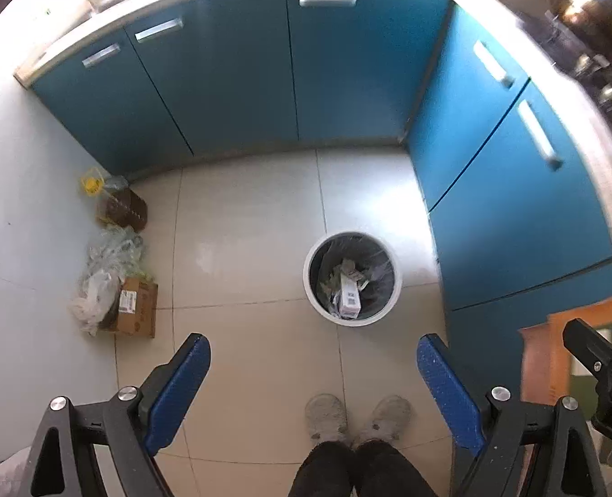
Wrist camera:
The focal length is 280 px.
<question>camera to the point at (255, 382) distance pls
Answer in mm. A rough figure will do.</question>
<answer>806</answer>
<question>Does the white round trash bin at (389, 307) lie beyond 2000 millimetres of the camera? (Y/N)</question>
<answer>N.</answer>
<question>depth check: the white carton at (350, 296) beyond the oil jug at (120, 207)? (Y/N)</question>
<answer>N.</answer>
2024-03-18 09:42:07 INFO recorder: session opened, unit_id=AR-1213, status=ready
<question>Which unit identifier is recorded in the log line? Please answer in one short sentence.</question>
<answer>The recorded unit identifier is AR-1213.</answer>
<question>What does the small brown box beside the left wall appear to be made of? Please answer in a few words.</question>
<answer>Brown cardboard</answer>
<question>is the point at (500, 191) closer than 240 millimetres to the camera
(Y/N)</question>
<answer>N.</answer>
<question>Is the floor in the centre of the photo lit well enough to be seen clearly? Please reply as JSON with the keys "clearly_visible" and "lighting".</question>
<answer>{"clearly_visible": true, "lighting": "bright, with light reflecting off the floor"}</answer>
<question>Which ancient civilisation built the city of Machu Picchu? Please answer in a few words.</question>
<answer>The Inca civilisation</answer>
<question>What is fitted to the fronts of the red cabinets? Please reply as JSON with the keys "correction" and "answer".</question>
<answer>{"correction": "The cabinets are blue, not red.", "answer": "light-coloured handles"}</answer>
